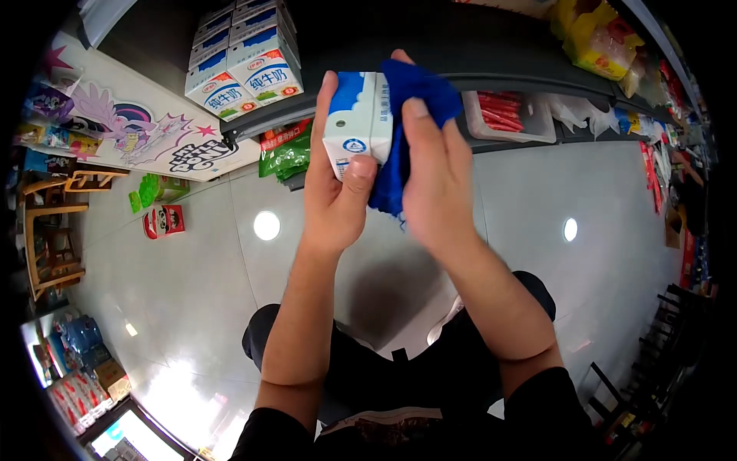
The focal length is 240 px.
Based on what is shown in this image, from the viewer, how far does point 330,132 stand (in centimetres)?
13.2

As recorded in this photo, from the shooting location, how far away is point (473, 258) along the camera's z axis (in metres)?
0.166

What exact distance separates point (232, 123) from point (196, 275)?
2.277 feet

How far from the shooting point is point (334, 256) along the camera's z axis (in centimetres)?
23.7

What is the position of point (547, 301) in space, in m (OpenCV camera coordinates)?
(0.322, 0.138, 0.306)

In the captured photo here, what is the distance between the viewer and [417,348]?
0.698 m

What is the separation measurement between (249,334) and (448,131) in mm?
402

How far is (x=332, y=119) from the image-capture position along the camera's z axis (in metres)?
0.134

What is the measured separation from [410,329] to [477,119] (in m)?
0.637

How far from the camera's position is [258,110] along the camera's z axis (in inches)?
11.70

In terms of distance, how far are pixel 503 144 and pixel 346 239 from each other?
21.32 inches

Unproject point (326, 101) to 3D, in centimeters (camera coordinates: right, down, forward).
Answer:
(-2.6, -8.0, 14.0)

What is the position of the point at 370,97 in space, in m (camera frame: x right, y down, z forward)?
(0.004, -0.081, 0.137)

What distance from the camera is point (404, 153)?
0.452 ft

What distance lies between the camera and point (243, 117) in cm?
29.7

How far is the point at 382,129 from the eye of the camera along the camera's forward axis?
0.432 feet
